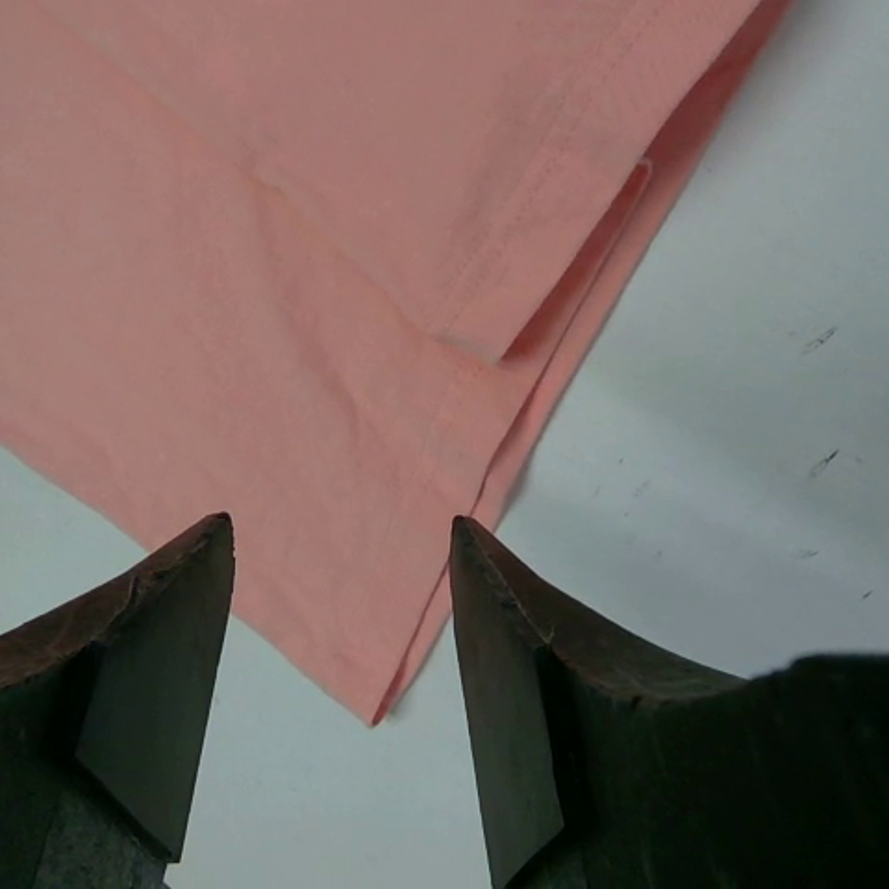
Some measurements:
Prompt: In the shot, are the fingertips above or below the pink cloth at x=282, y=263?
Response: Below

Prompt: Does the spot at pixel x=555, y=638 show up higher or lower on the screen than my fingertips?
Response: Lower

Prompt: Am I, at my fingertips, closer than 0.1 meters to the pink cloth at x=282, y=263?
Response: No

